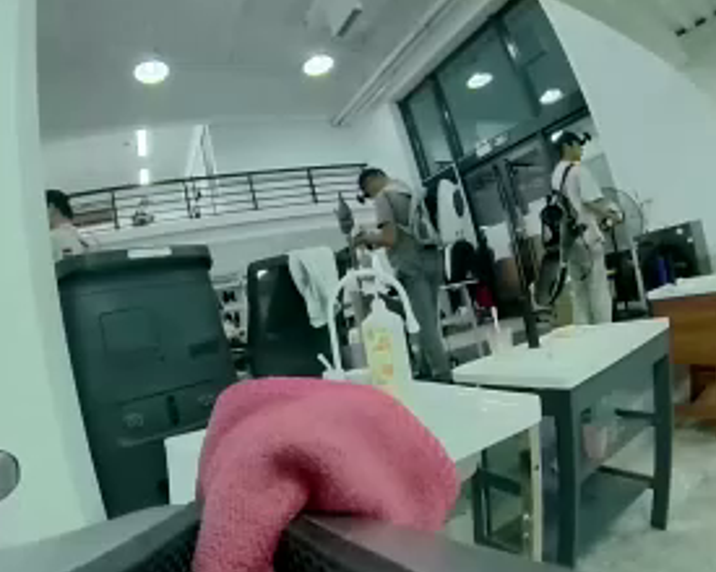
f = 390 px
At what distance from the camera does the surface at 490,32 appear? In this image, the depth of the surface at 490,32 is roughly 546.3 centimeters.
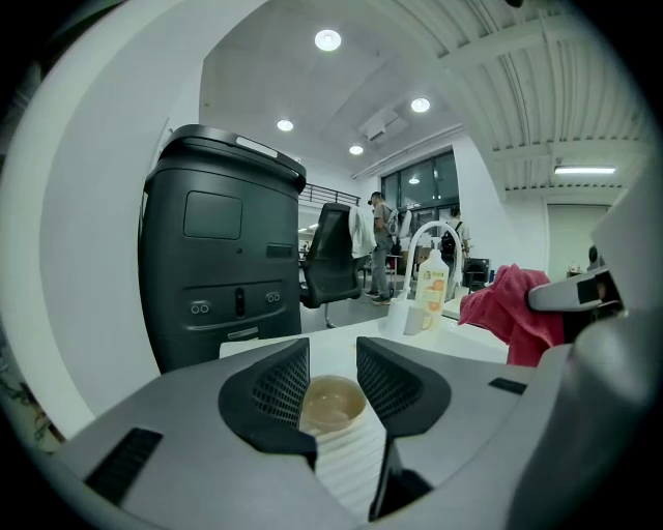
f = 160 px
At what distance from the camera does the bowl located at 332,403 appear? In this image, the depth of the bowl located at 332,403 is roughly 21.1 centimeters.
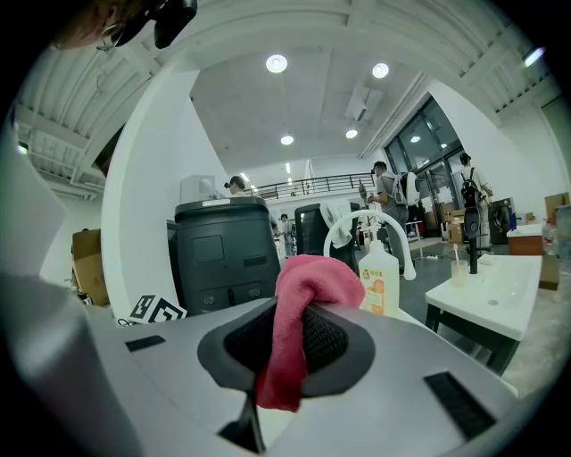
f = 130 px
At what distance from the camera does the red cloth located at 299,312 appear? In this image, the depth of the red cloth located at 299,312 is roughly 8.9 centimeters.
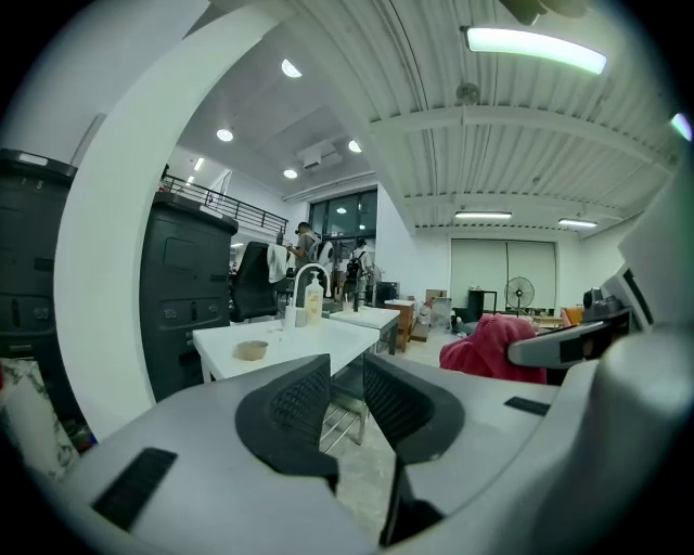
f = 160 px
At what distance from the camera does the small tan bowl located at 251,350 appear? In this image, the depth of the small tan bowl located at 251,350 is roughly 42.7 centimeters.
